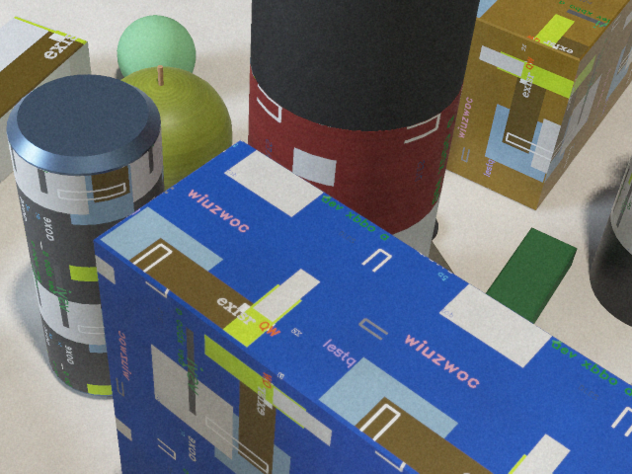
Estimate how far from the lens the ball near (x=155, y=45) is. I'd estimate 56.4 centimeters.
what's the gap in depth from the can near (x=76, y=197) to the box near (x=544, y=87) By about 13.5 centimeters.
At what distance from the camera does the spot at pixel (x=583, y=220) appear? I'd estimate 54.6 centimeters.
Give the 3D distance separating the can near (x=76, y=197) and the spot at pixel (x=432, y=177). I'd say 12.5 centimeters.
Give me the range from the camera to the spot at pixel (x=368, y=183). Its depth is about 36.8 centimeters.
Is the spot at pixel (x=169, y=112) more distant from the camera than 20 centimeters? Yes
